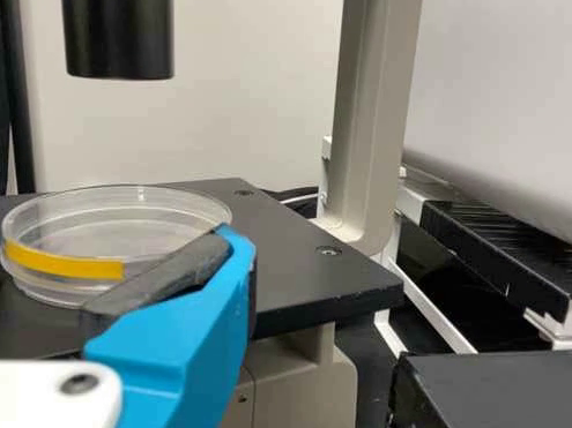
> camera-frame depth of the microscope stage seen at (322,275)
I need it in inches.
That's 8.7 in.
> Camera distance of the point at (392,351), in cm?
51.0 cm.
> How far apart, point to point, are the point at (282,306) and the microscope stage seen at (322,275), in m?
About 0.034 m, straight-line.
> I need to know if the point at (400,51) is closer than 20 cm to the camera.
No
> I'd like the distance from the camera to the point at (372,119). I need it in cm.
Roughly 27.8 cm.
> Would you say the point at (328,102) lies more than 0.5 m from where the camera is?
Yes
